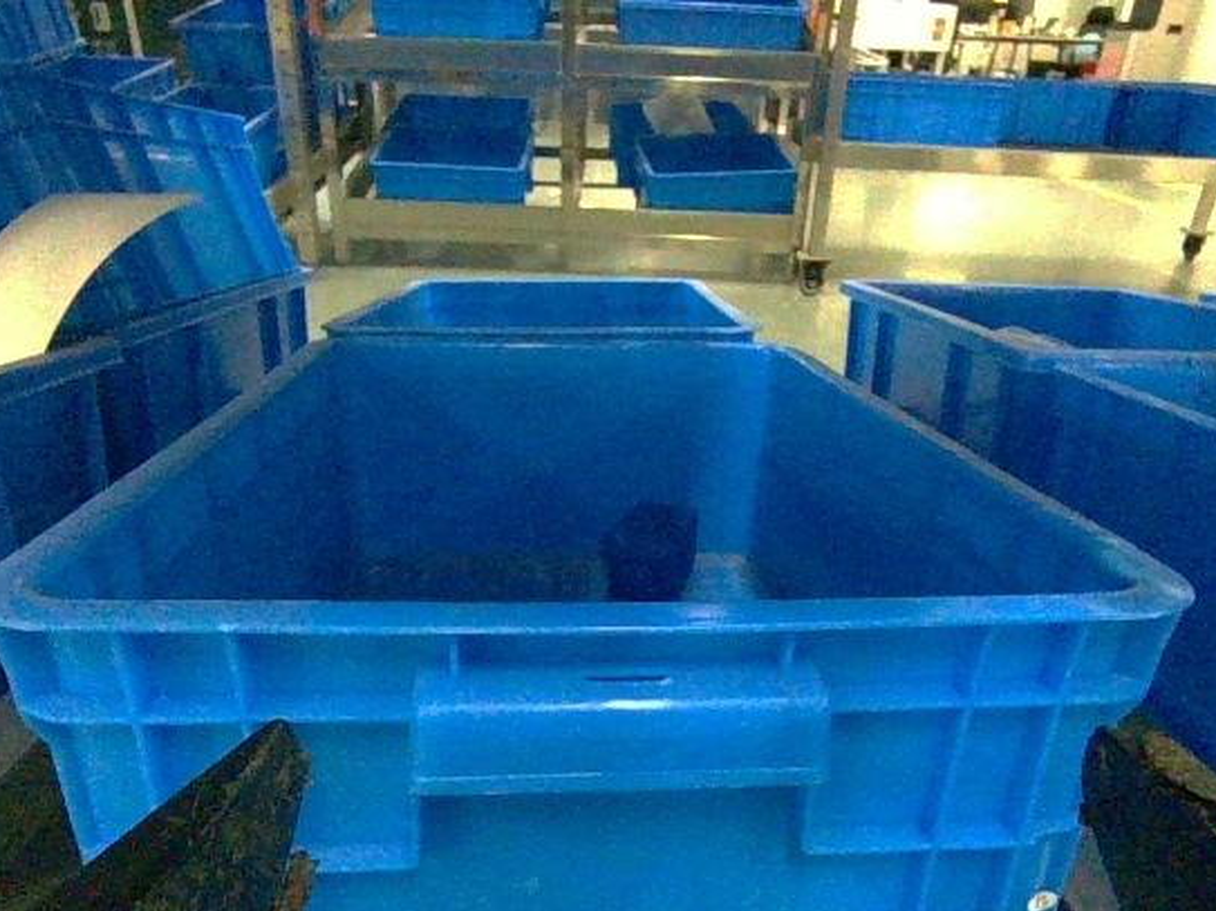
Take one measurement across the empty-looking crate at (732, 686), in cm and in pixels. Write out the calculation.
Actual size ~ 29.2 cm
Edge pixels: (28, 717), (1153, 668)
Size in the image = sqrt((1153 - 28)**2 + (717 - 668)**2) = 1126 px
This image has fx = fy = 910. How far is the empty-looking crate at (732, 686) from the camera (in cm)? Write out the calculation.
Distance from the camera = focal length * actual size / size in the image = 910 * 29.2 / 1126 = 23.6 cm
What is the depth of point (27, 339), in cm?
51.8
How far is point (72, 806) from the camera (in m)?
0.238
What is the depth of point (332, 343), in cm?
58.1
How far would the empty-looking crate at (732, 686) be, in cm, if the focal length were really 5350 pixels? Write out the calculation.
Distance from the camera = focal length * actual size / size in the image = 5350 * 29.2 / 1126 = 138.7 cm
